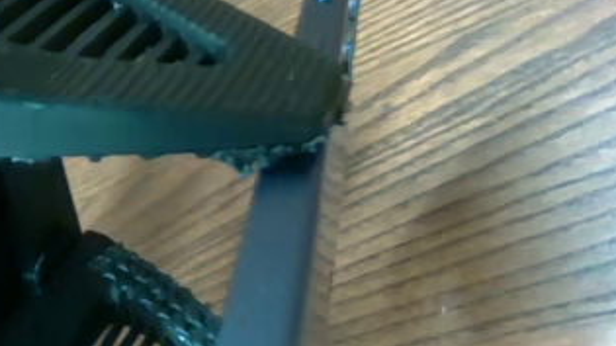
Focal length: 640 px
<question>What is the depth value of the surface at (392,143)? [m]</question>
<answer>Approx. 0.264 metres</answer>
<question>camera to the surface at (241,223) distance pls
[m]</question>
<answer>Approx. 0.296 metres</answer>
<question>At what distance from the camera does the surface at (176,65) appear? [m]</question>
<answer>Approx. 0.076 metres</answer>
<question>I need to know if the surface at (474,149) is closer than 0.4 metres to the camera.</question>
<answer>Yes</answer>
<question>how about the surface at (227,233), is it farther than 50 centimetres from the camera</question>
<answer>No</answer>
